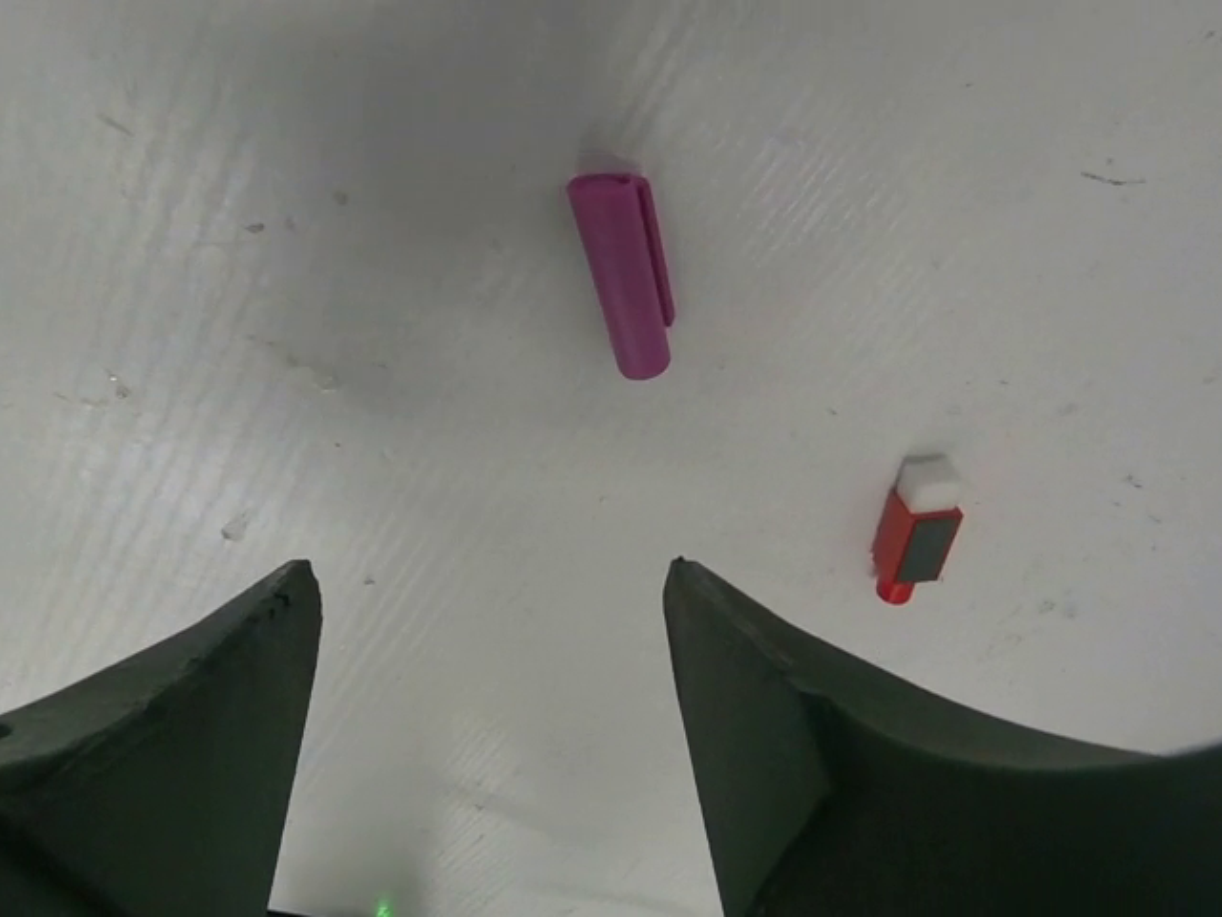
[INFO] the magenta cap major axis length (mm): 41
